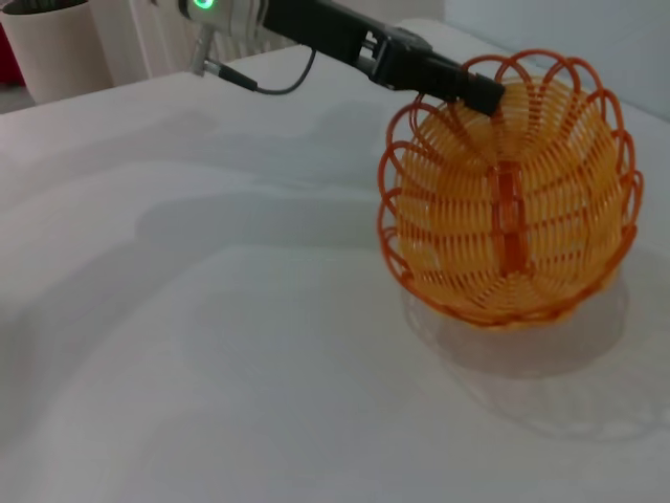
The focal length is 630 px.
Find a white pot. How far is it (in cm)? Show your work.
Pixel: (53, 47)
Edge pixels: (16, 58), (97, 33)
Size in the image = √((97 − 16)² + (58 − 33)²) = 85 px
Physical size ≈ 21.0 cm
Depth = focal length × physical size / size in the image = 630 × 21.0 / 85 = 155.6 cm
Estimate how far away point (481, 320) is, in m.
0.327
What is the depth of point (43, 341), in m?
0.373
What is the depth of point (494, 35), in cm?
70.8
